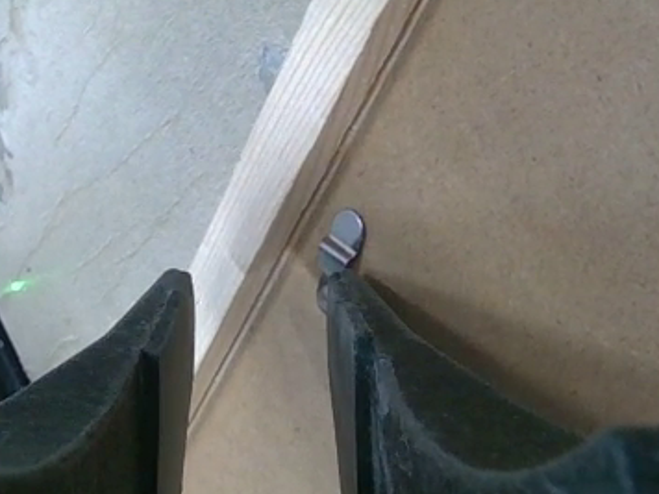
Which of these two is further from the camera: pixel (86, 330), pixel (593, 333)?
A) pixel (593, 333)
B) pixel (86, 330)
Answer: B)
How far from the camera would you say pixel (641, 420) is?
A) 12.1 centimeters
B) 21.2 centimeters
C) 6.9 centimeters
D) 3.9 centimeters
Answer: A)
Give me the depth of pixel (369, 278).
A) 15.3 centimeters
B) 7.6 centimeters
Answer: A)
